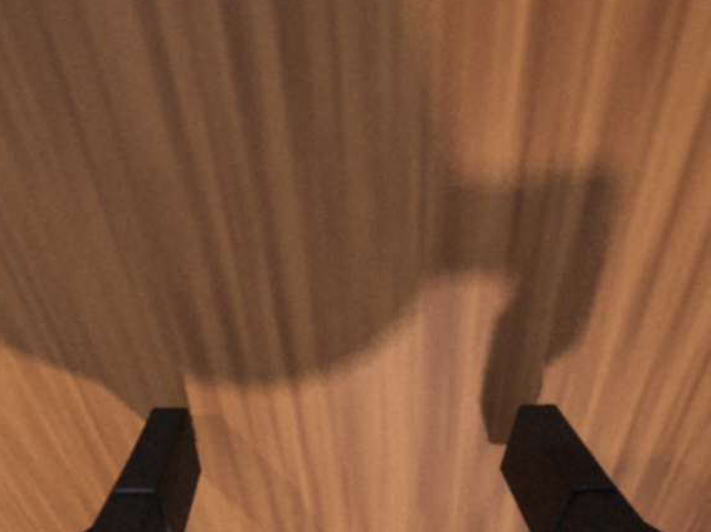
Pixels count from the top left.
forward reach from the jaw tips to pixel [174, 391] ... 7mm
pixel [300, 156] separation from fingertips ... 74mm
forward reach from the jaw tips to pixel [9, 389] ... 7mm
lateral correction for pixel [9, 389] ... left
